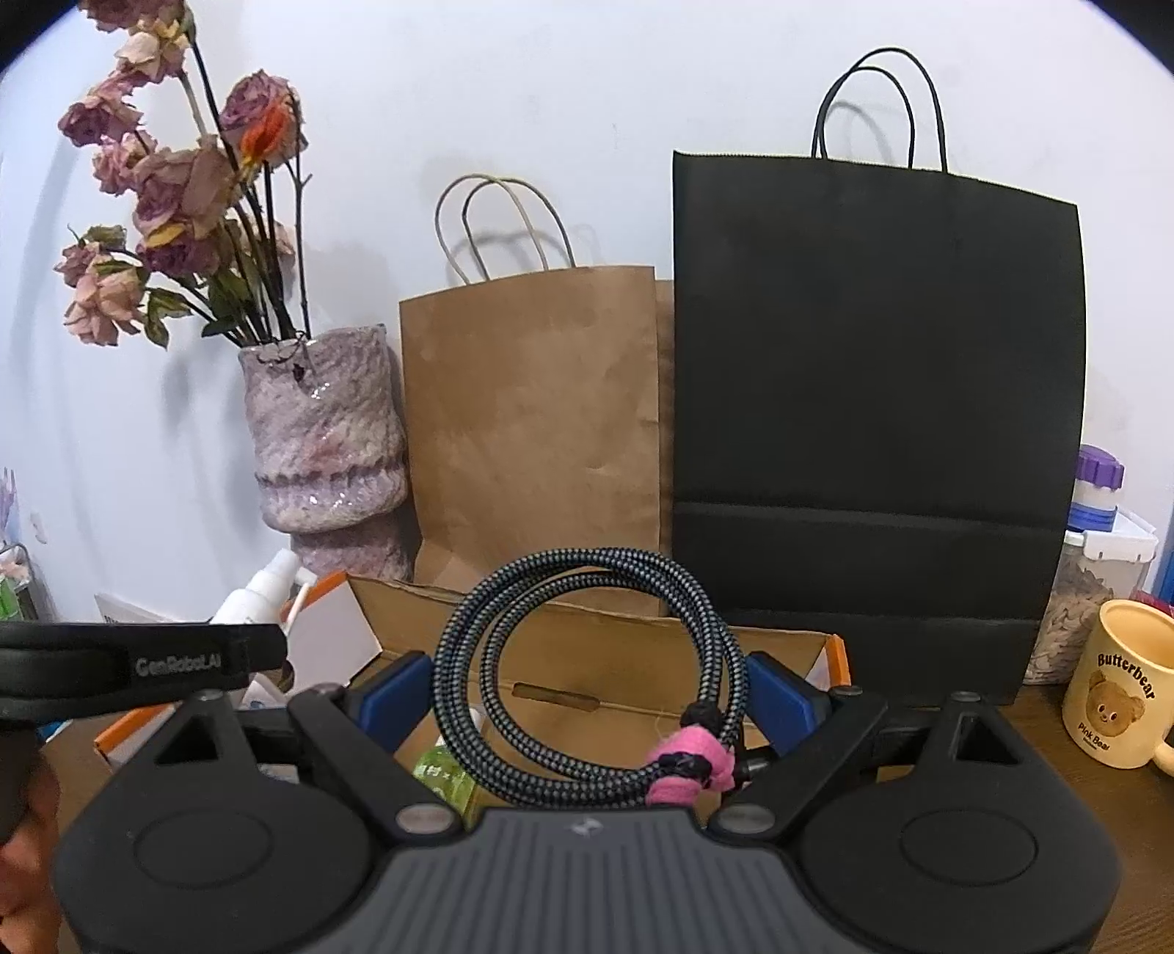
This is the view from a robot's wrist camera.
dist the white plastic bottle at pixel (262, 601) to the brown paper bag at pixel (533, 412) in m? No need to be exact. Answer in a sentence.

That's roughly 0.22 meters.

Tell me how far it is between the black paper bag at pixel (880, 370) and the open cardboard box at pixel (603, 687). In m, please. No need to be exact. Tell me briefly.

About 0.25 meters.

